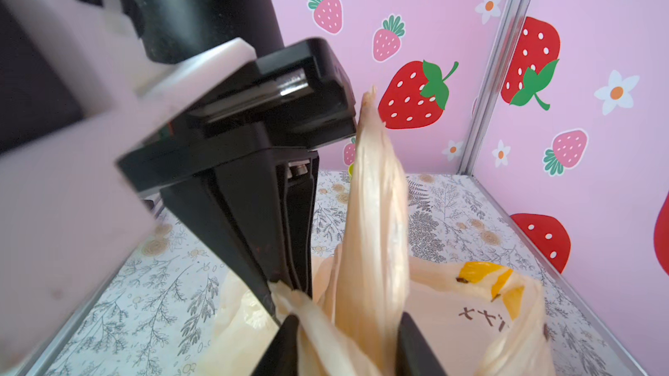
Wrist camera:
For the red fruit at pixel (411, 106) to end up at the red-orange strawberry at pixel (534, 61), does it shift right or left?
right

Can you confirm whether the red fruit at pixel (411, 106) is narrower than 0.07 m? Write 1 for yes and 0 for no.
0

